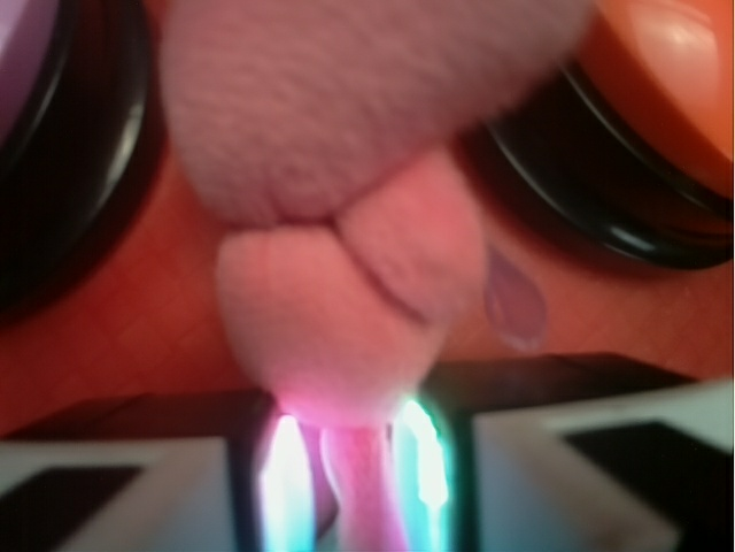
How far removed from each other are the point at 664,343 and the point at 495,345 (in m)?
0.037

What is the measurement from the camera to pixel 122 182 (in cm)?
6.6

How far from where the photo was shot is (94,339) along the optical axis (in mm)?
68

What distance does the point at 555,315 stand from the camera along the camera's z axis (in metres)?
0.073

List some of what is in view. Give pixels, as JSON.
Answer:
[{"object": "orange button", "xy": [660, 68]}, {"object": "plush", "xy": [345, 173]}]

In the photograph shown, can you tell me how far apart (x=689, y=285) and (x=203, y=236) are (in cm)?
10.1

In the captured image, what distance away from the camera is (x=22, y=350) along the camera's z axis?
0.067 m

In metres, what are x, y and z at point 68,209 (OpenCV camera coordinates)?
(-0.048, -0.012, 0.062)

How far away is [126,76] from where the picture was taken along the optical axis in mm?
64

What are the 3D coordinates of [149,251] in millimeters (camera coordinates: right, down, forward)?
(-38, -6, 71)

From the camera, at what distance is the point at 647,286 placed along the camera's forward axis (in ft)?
0.243

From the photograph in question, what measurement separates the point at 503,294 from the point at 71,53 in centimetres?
8.3

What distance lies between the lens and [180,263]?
71 millimetres

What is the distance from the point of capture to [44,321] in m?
0.068
